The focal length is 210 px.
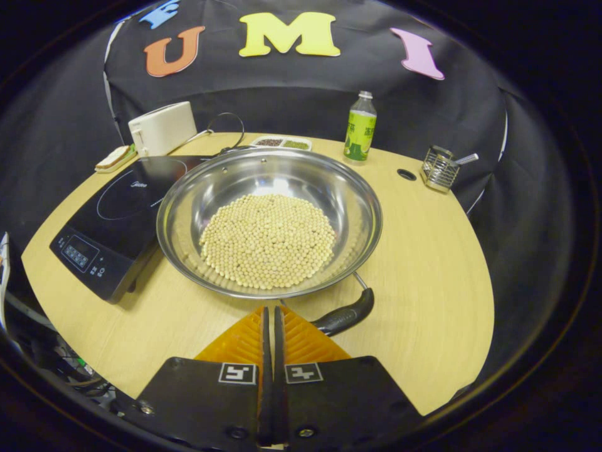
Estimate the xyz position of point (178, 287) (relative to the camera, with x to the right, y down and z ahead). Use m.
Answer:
(-0.154, 0.091, 0.213)

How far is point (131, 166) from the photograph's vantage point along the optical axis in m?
0.347

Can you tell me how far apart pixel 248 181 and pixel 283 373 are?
31.6 cm

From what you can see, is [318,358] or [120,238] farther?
[120,238]

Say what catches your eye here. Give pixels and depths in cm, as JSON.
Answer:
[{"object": "induction cooktop", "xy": [116, 220], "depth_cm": 22.0}, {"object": "table", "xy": [430, 263], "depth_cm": 27.3}]

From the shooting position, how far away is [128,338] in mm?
142

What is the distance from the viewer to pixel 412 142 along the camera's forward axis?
0.653 m

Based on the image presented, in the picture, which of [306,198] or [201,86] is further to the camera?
[201,86]

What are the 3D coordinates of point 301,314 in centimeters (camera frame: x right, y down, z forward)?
(0.4, 11.3, 20.9)

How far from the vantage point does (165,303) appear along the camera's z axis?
0.634 feet

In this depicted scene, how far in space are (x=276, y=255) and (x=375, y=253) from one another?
14.6cm

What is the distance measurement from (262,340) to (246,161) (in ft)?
1.002

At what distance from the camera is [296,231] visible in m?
0.280

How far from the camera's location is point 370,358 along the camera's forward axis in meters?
0.071

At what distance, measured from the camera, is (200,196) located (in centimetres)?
27.9

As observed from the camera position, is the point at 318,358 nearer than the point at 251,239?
Yes

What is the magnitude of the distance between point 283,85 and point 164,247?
2.399 feet

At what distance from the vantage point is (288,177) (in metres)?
0.333
